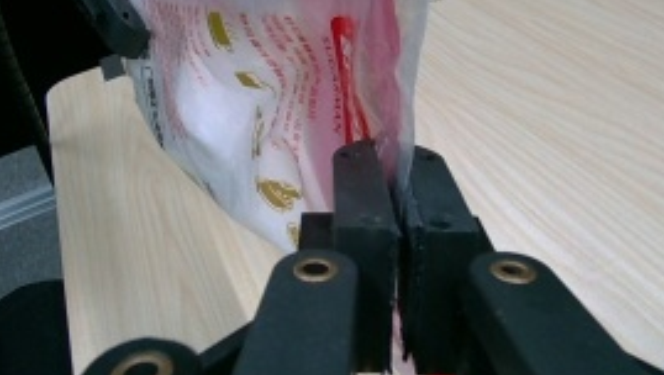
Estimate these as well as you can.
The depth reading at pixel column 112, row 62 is 525 millimeters.
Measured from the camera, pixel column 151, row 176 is 398 millimeters away.
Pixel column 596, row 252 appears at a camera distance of 296 millimeters.
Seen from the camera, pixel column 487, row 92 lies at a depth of 407 millimeters.
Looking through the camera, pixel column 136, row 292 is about 326 millimeters away.
